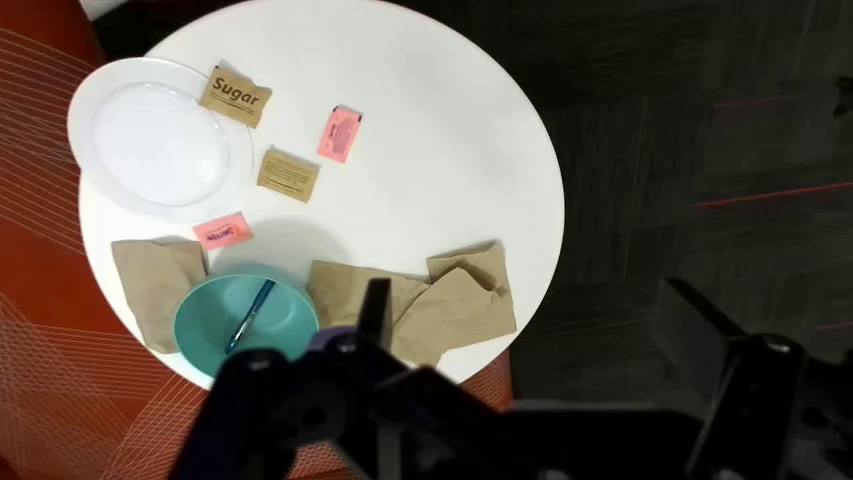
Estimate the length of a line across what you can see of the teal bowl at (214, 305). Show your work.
Real size ≈ 16.6 cm
Edges: (175, 333), (312, 304)
Size in pixels = sqrt((312 - 175)^2 + (333 - 304)^2) = 140 px
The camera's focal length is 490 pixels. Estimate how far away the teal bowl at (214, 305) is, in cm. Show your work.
Distance = focal length * real size / size in pixels = 490 * 16.6 / 140 = 58.1 cm
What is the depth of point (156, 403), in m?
1.023
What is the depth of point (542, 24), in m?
1.252
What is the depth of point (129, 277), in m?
0.603
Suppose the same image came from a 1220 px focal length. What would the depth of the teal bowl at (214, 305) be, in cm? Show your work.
Distance = focal length * real size / size in pixels = 1220 * 16.6 / 140 = 144.7 cm
